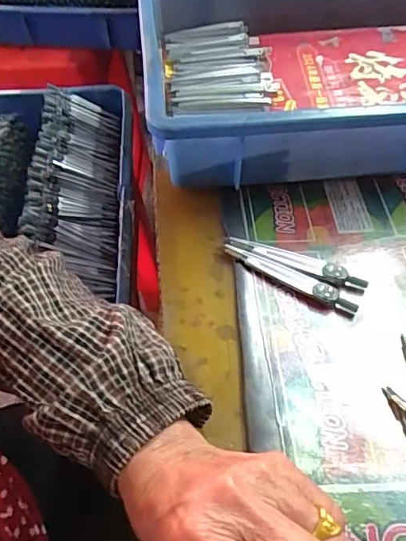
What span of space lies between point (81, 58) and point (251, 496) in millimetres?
920

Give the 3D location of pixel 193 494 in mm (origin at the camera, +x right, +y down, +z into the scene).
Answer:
(-4, 95, 208)

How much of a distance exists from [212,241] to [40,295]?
0.488 ft

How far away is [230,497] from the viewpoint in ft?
0.656

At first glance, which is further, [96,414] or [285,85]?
[285,85]

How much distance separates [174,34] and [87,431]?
476 mm

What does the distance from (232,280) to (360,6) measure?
1.299 ft

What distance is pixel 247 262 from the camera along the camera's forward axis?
38.5 cm

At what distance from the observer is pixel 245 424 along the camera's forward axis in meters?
0.307

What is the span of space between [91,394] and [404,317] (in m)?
0.225

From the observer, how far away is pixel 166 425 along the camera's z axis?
268 mm

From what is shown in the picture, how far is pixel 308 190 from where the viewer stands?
438mm

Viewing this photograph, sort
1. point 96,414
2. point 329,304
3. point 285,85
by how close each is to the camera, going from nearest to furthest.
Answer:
point 96,414 < point 329,304 < point 285,85

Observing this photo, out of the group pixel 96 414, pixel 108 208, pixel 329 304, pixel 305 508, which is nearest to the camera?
pixel 305 508

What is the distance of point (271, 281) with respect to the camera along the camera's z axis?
0.376 m

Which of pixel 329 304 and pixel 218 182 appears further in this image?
pixel 218 182

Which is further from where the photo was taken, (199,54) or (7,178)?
(7,178)

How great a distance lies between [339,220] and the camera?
1.382ft

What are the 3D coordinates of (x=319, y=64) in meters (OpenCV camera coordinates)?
(0.128, -0.226, 0.560)

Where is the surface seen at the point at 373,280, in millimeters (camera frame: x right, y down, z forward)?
(126, 7, 375)

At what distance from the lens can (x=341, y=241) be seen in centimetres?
40.4

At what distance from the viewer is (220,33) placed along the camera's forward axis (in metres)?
0.577
